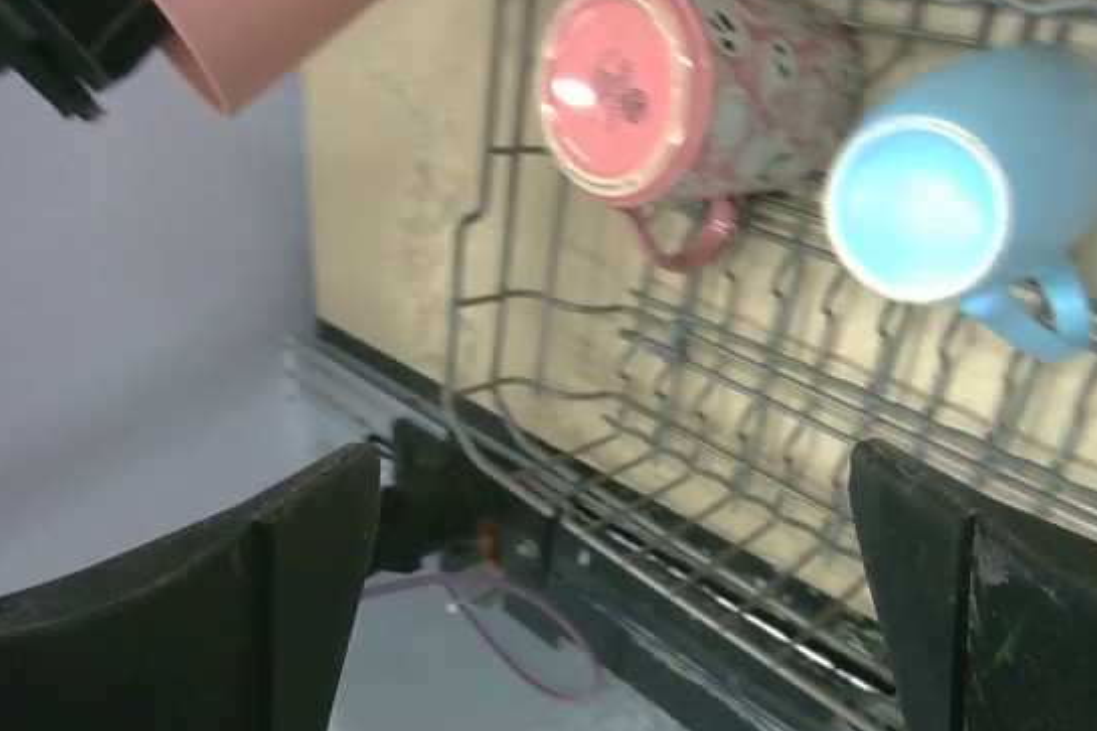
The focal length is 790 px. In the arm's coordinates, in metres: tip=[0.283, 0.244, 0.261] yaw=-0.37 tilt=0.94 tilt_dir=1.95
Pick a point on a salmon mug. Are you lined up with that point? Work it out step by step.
Salmon mug: pixel (689, 89)
Going straight down, the gripper lands at: (1028, 294)
Error right in the picture ≈ -0.081 m
Error up in the picture ≈ 0.077 m
Picture right, in the arm's axes = (cos(yaw), sin(yaw)) = (cos(-0.37), sin(-0.37)) = (0.932, -0.362)
Picture up, in the arm's axes = (-sin(yaw), cos(yaw)) = (0.362, 0.932)
Move = error right * picture right + error up * picture up = -0.081 * (0.932, -0.362) + 0.077 * (0.362, 0.932) = (-0.048, 0.101) m
Goal = tip + move = (0.283, 0.244) + (-0.048, 0.101) = (0.235, 0.345) m
Length of the move = sqrt((-0.048)^2 + 0.101^2) = 0.112 m
Lined up (within 0.02 m)? 0.112 >= 0.02, so no
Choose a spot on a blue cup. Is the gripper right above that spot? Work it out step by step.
Blue cup: pixel (965, 186)
Going straight down, the gripper lands at: (1028, 294)
Error right in the picture ≈ 0.011 m (measured in the arm's xy plane; from this camera angle, the point appears left of the landing spot)
Error up in the picture ≈ 0.046 m
Picture right, in the arm's axes = (cos(yaw), sin(yaw)) = (cos(-0.37), sin(-0.37)) = (0.932, -0.362)
Picture up, in the arm's axes = (-sin(yaw), cos(yaw)) = (0.362, 0.932)
Move = error right * picture right + error up * picture up = 0.011 * (0.932, -0.362) + 0.046 * (0.362, 0.932) = (0.027, 0.039) m
Goal = tip + move = (0.283, 0.244) + (0.027, 0.039) = (0.310, 0.283) m
Length of the move = sqrt(0.027^2 + 0.039^2) = 0.047 m
Lined up (within 0.02 m)? 0.047 >= 0.02, so no
